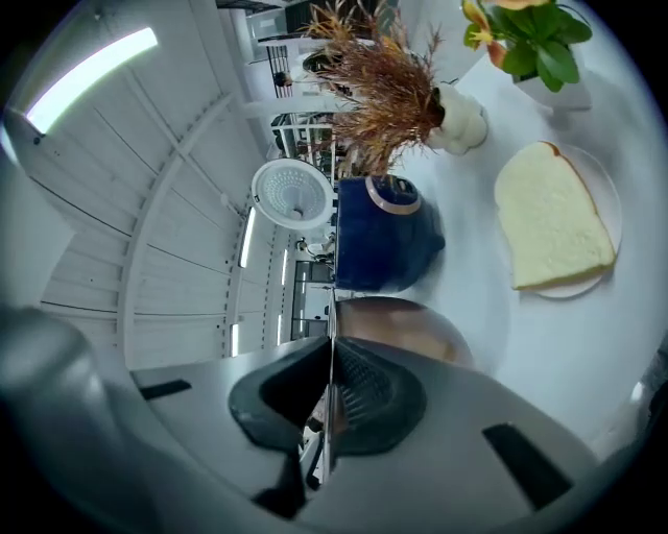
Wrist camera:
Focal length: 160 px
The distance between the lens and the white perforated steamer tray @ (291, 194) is 471 mm.
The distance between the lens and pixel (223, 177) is 2179 mm.
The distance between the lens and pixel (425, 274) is 329 mm.
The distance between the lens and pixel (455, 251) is 233 mm.
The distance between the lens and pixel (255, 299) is 3625 mm.
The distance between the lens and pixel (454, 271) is 234 mm.
